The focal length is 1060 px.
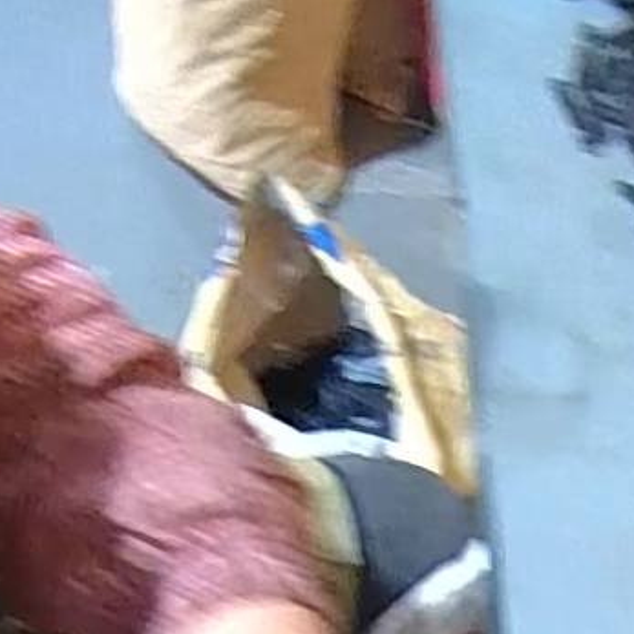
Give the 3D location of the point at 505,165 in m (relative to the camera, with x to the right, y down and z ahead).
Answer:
(0.088, -0.071, 0.492)

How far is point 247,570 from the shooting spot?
0.321 m

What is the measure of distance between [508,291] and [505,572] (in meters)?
0.124

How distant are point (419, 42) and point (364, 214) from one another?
0.290 m

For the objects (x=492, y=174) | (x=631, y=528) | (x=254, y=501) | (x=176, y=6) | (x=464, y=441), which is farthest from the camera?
(x=176, y=6)

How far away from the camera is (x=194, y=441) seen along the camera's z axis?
1.149 ft

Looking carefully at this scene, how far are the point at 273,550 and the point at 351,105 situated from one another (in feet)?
4.659

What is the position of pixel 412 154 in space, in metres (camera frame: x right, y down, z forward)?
(0.148, -0.254, 1.642)

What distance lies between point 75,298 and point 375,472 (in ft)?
1.242

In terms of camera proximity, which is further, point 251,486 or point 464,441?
point 464,441

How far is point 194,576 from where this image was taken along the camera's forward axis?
1.045 feet

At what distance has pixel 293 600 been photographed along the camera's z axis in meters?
0.315

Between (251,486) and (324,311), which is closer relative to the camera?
(251,486)

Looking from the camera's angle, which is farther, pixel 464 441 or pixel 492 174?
pixel 464 441

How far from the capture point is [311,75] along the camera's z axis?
1467 millimetres

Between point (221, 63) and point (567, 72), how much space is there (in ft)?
3.141

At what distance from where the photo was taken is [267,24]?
1.384 m

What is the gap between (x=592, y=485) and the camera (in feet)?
1.302

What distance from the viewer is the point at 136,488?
328mm

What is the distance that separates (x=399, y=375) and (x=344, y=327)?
21.1 centimetres

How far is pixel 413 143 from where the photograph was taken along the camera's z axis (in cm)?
169.9

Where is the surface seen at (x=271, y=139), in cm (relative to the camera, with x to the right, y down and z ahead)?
(-6.5, -25.5, 151.0)

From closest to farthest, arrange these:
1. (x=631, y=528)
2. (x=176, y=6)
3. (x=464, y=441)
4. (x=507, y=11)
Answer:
(x=631, y=528) → (x=507, y=11) → (x=464, y=441) → (x=176, y=6)
